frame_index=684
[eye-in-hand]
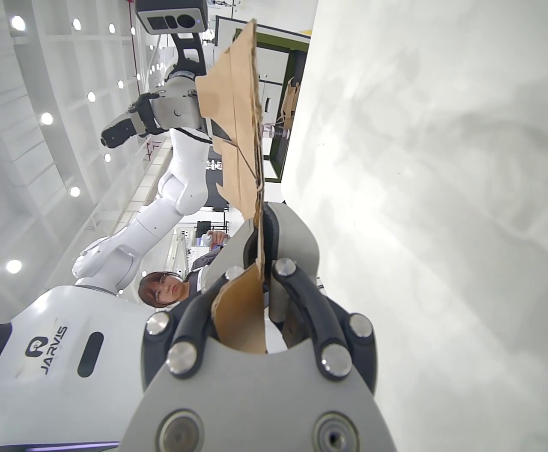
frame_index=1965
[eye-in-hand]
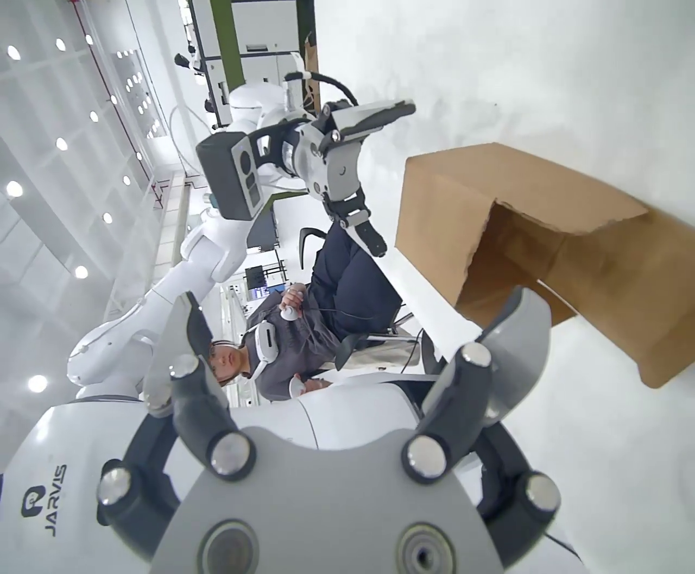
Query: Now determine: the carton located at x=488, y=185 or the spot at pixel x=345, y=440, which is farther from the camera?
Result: The spot at pixel x=345, y=440.
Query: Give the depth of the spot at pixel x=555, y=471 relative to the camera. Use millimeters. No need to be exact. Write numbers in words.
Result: Two hundred fifteen millimetres.
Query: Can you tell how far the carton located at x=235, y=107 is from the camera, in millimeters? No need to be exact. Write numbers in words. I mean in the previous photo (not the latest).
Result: One hundred sixteen millimetres.
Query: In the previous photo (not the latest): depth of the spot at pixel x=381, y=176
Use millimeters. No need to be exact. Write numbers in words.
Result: Two hundred ninety-three millimetres.
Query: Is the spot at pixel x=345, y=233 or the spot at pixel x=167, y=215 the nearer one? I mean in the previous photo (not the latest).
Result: The spot at pixel x=345, y=233.
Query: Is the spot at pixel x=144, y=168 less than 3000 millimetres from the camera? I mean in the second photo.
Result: Nope.
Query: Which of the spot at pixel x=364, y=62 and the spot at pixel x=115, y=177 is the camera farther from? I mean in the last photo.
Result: The spot at pixel x=115, y=177.
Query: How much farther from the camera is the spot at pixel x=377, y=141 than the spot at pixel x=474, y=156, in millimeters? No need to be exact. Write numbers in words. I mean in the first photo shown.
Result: One hundred twenty-two millimetres.
